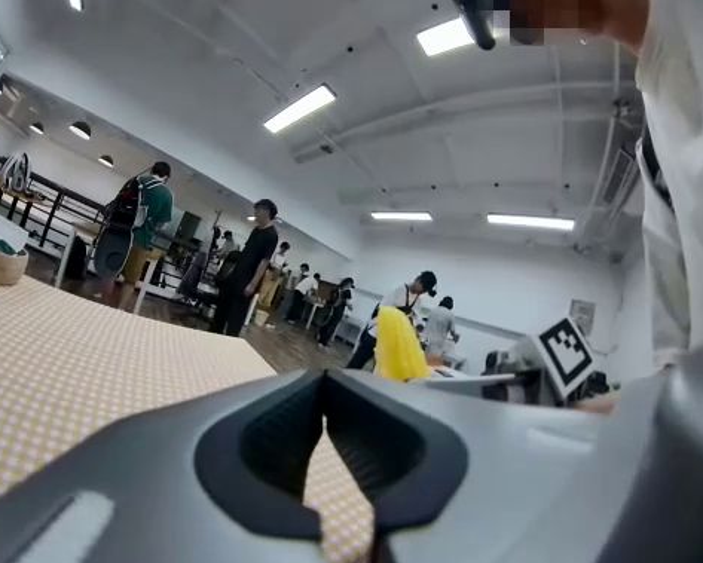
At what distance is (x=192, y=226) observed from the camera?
6477 millimetres

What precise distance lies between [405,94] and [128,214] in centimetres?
315.7

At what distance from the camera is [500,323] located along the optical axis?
373.6cm

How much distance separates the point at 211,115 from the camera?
251.7 cm

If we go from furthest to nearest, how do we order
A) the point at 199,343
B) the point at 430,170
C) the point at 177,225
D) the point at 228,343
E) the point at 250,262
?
1. the point at 177,225
2. the point at 430,170
3. the point at 250,262
4. the point at 228,343
5. the point at 199,343

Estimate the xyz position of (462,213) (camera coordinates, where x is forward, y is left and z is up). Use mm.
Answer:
(3927, -2098, 1223)

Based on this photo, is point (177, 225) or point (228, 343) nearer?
point (228, 343)

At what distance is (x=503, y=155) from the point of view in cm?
244.6

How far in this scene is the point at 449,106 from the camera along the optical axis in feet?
6.831

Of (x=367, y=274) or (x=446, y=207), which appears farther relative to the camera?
(x=367, y=274)

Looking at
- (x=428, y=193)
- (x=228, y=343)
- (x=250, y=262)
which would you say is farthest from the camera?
(x=428, y=193)

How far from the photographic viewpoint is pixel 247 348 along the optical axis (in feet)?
2.607

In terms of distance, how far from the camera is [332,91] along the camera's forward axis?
164.3cm

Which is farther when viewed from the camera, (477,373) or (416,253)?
(416,253)

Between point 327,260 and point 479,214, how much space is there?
375.7cm

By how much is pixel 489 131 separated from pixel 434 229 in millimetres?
2440

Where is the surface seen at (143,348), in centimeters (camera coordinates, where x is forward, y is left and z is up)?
(42.1, 51.6, -18.8)

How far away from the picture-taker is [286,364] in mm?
2654

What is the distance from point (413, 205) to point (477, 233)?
135.5cm

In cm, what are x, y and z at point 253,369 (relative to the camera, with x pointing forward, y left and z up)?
(65.9, 30.5, -28.9)

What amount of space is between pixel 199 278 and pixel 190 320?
0.567 m

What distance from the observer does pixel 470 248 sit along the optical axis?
4.269 meters

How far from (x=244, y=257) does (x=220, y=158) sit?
211.5 cm
